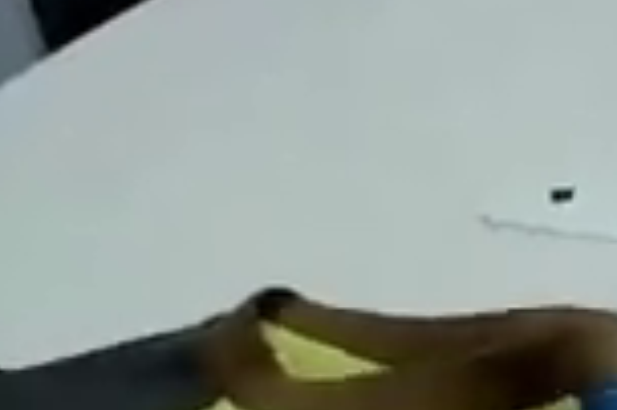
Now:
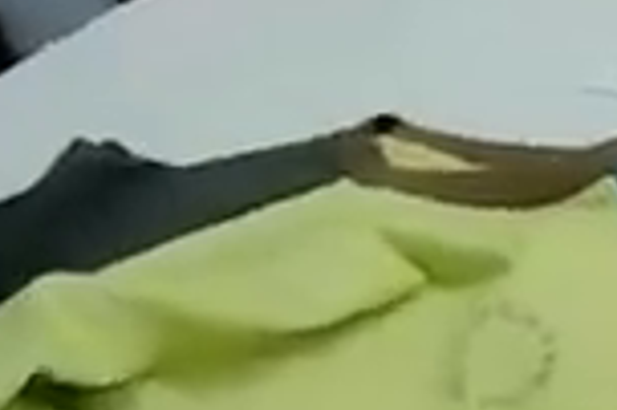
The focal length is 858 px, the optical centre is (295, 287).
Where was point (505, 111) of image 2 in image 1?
[374, 259]
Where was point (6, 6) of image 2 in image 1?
out of view
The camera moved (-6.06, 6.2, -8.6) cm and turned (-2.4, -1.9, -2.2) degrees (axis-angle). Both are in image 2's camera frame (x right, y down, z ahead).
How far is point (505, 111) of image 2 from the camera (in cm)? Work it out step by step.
Same point in image 1: (374, 259)
Lens distortion: too large to triangulate
Depth ≈ 39.2 cm
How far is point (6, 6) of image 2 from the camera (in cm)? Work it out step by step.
Same point in image 1: out of view, so can't triangulate
Depth ≈ 223.4 cm
